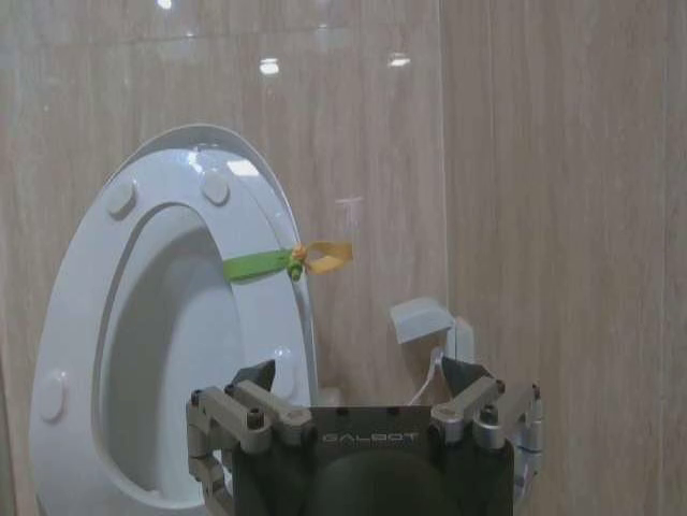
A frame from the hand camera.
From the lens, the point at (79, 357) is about 17.5 inches away.
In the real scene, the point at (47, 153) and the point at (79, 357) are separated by 19.9 inches, point to point.
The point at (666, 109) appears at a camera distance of 11.7 inches.
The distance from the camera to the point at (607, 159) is 14.3 inches.
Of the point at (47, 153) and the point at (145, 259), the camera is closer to the point at (145, 259).
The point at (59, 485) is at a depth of 17.1 inches.
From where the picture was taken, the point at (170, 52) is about 29.6 inches away.
